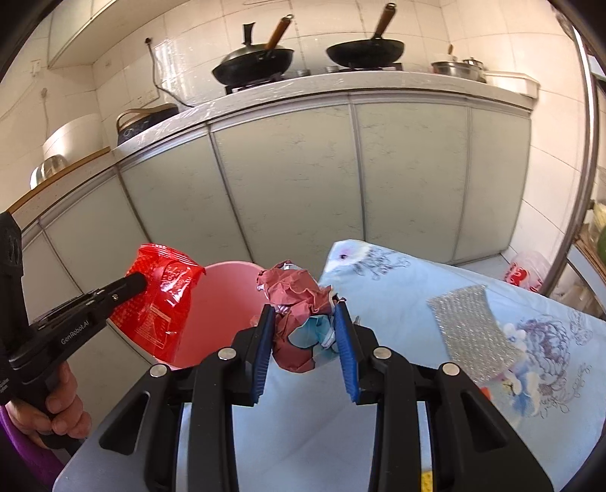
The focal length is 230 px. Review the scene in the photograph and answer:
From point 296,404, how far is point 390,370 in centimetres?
18.1

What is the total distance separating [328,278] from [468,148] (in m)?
0.672

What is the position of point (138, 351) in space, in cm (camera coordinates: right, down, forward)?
(-54.2, 33.4, 57.0)

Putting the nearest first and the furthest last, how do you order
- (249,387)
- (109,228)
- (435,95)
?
(249,387) < (435,95) < (109,228)

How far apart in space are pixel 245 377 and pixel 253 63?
84.8cm

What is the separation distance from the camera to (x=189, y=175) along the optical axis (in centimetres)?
62.5

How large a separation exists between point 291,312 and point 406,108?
0.660 metres

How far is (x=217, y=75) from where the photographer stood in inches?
25.40

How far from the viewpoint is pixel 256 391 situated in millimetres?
69

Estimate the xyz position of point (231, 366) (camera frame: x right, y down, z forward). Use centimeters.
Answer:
(-2.5, 4.1, 7.3)

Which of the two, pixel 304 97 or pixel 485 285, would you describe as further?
pixel 304 97

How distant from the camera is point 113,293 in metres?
0.138

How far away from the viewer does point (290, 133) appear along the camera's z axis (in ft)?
1.877

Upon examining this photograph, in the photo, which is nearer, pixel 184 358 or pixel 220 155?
pixel 184 358

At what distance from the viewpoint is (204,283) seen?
41.2 centimetres

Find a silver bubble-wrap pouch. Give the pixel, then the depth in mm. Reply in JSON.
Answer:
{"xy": [470, 329], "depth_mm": 210}

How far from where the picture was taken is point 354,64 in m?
0.621

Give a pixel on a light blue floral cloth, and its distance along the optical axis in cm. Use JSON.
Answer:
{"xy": [398, 287], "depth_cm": 29.8}

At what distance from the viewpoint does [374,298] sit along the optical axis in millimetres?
295
